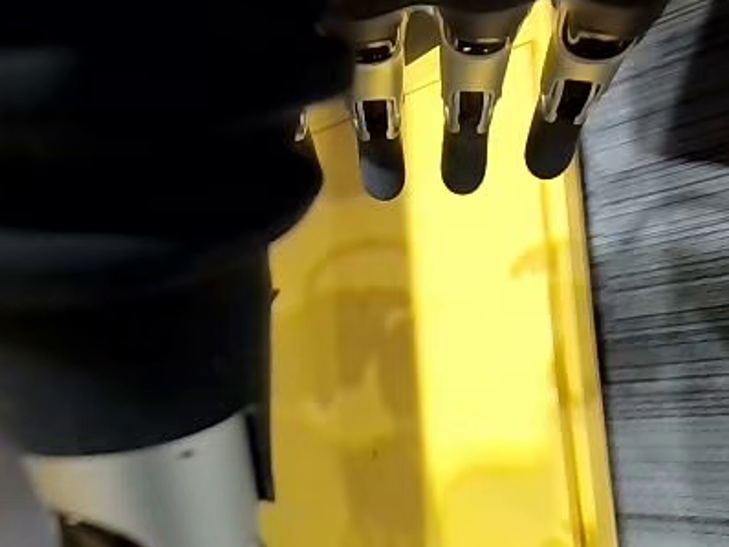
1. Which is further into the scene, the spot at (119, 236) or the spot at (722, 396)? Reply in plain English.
The spot at (722, 396) is deeper.
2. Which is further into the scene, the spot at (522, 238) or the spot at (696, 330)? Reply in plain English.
The spot at (696, 330) is deeper.
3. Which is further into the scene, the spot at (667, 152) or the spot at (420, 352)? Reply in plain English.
The spot at (667, 152) is deeper.
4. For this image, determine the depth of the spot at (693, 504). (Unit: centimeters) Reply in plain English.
Maybe 46.6 cm.
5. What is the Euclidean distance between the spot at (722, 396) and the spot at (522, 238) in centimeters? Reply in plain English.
It comes to 25.7 cm.
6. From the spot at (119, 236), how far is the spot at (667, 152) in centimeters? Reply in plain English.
Around 53.8 cm, point to point.
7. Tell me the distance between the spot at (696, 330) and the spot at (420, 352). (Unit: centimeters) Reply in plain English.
roughly 26.5 cm
